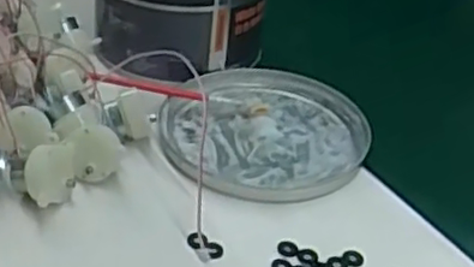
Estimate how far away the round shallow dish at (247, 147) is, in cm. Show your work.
Endpoints: (157, 135), (372, 135)
Physical span ≈ 14.1 cm
Apparent span = 372 - 157 = 215 px
Focal length ≈ 750 px
Distance from the camera = focal length * physical span / apparent span = 750 * 14.1 / 215 = 49.2 cm
